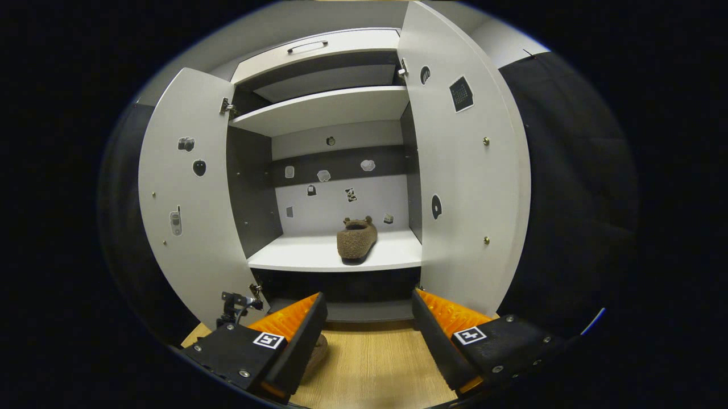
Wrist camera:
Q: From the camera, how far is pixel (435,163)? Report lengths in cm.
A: 27.2 cm.
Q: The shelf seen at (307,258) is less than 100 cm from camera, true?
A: Yes.
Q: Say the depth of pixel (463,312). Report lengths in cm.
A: 9.2 cm.
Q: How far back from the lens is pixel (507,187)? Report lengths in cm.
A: 11.1 cm.
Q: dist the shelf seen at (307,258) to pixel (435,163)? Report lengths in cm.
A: 42.7 cm.
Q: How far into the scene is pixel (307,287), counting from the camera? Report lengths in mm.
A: 641 mm.
